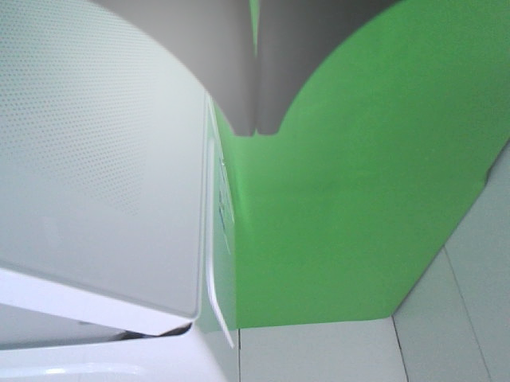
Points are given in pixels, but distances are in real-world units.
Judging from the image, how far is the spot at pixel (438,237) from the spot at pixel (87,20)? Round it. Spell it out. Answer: sixty-seven centimetres
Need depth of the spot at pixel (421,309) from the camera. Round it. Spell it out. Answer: eighty-seven centimetres
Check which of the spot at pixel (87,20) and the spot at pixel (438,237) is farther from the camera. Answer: the spot at pixel (438,237)
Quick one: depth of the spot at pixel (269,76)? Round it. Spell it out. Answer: eight centimetres
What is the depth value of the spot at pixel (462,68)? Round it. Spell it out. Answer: forty centimetres
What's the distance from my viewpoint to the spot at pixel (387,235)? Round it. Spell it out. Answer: seventy centimetres
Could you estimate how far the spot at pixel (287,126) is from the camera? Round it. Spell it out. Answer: forty-five centimetres
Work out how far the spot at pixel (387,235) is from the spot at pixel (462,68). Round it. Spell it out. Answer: thirty-five centimetres
